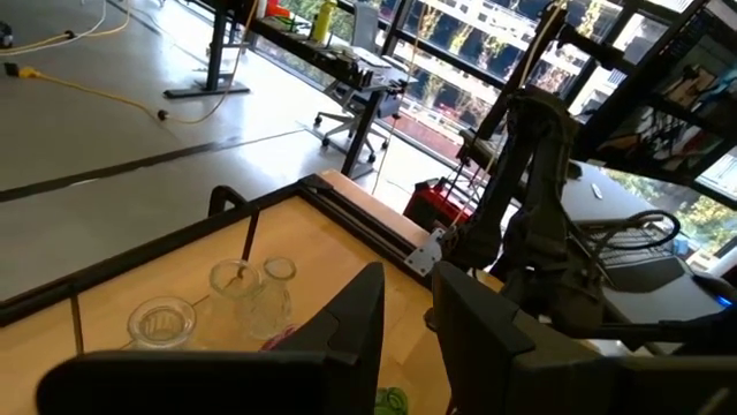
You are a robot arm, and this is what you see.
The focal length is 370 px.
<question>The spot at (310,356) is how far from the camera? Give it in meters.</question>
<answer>0.036 meters</answer>
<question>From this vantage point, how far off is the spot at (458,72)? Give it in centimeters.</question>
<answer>322.0 centimeters</answer>
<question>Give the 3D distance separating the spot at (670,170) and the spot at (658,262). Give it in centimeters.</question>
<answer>26.1 centimeters</answer>
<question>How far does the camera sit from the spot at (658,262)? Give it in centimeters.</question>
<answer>104.7 centimeters</answer>
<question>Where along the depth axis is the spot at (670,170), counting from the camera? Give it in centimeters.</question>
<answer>100.1 centimeters</answer>
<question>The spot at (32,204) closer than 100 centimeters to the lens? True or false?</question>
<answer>false</answer>
